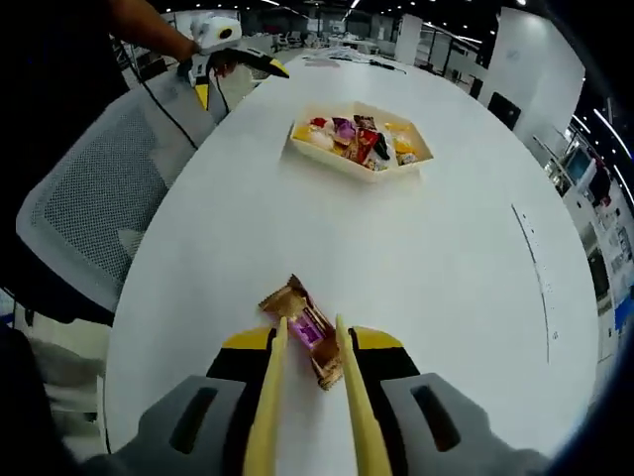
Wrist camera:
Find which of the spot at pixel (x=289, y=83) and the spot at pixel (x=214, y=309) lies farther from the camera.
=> The spot at pixel (x=289, y=83) sits farther back.
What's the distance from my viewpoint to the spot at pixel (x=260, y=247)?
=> The spot at pixel (x=260, y=247) sits about 0.193 meters away.
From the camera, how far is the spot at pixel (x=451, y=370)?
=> It's 0.131 meters away.
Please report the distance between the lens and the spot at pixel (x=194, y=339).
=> It's about 0.141 meters away.
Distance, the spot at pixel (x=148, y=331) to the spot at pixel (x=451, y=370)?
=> Around 0.284 meters, point to point.
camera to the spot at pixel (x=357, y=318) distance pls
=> Roughly 0.160 meters from the viewpoint.
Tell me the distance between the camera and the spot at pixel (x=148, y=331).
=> The camera is 0.137 meters from the spot at pixel (x=148, y=331).
